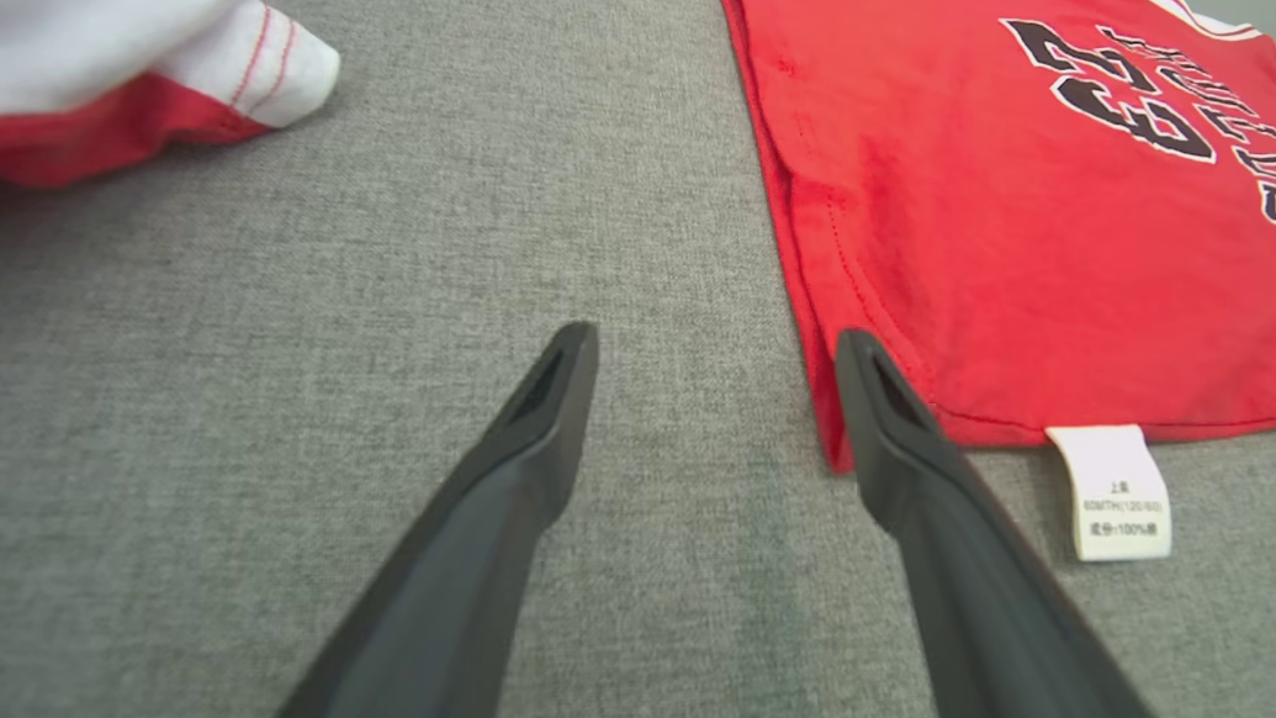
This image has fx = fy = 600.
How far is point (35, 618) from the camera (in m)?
0.08
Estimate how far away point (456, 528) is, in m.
0.07
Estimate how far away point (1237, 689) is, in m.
0.12
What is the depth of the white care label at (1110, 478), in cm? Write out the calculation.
True size: about 2.8 cm
Opposite edges: (1098, 427), (1131, 559)
Size in pixels = sqrt((1131 - 1098)^2 + (559 - 427)^2) = 136 px
Distance = focal length * true size / size in pixels = 600 * 2.8 / 136 = 12.4 cm
